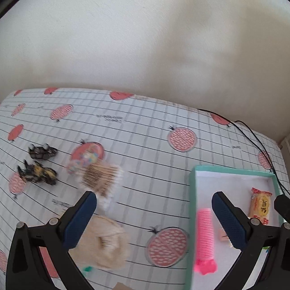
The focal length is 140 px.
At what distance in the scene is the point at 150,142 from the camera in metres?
0.276

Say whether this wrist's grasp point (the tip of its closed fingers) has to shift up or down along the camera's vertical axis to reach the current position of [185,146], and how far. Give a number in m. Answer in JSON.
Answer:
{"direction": "up", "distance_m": 0.040}

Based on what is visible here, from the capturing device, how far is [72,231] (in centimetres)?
6.3

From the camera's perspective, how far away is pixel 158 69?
36.6cm

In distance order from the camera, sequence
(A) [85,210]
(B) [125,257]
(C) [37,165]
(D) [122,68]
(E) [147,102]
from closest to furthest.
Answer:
(A) [85,210] < (B) [125,257] < (C) [37,165] < (E) [147,102] < (D) [122,68]

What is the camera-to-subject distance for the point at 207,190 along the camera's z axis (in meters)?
0.217

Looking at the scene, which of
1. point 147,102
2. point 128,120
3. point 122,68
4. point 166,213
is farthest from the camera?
point 122,68

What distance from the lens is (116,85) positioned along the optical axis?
0.439 metres

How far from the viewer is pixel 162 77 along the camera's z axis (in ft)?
1.257

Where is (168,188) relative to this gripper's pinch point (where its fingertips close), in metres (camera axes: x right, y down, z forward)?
(0.031, 0.030, 0.093)

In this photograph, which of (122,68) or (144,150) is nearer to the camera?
(144,150)

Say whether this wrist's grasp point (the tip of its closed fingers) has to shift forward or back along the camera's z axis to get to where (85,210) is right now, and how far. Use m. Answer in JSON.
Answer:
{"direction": "back", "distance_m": 0.044}

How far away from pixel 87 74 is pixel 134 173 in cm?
41.2

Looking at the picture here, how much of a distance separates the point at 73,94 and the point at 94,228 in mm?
384

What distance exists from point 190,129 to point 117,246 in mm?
281

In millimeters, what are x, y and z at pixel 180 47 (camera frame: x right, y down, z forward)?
(90, -269, 297)

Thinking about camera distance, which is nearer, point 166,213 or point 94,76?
point 166,213

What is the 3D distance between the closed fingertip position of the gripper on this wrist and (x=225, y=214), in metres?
0.072

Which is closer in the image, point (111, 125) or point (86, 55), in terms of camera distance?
point (111, 125)

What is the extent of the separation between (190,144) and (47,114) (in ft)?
1.285

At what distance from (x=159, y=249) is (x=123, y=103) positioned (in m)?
0.332

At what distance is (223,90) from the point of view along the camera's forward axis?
1.150 ft

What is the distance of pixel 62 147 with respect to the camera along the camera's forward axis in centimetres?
25.5

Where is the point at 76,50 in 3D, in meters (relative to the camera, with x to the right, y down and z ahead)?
(-0.247, -0.338, 0.353)

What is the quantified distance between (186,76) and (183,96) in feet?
0.232

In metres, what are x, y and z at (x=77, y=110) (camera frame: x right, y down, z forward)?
(-0.179, -0.095, 0.327)

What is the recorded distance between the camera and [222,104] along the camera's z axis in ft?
1.257
